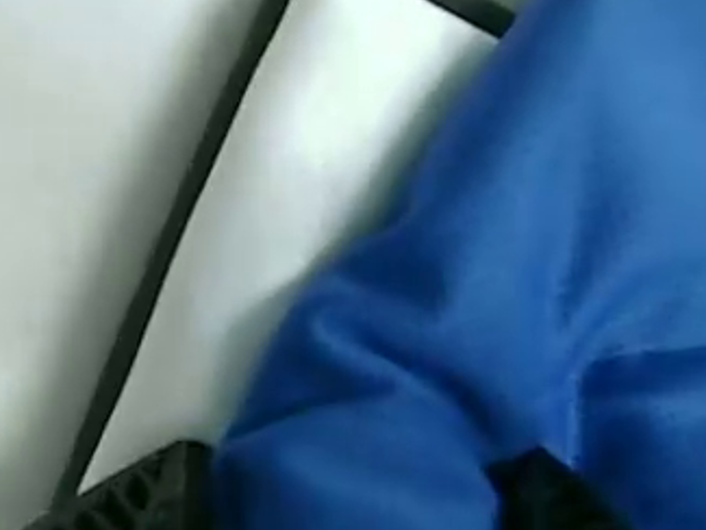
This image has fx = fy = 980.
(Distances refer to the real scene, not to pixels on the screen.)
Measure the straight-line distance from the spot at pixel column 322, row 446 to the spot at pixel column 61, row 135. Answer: About 6.1 centimeters
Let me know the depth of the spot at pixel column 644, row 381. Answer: About 13.1 centimeters
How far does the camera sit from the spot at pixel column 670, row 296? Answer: About 13.3 centimeters
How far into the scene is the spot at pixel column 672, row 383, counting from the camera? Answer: About 13.1 centimeters
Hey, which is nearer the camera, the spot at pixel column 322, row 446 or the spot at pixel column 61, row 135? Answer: The spot at pixel column 322, row 446
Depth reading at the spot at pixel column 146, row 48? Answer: About 14.3 centimeters
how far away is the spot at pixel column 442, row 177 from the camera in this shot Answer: About 12.6 centimeters
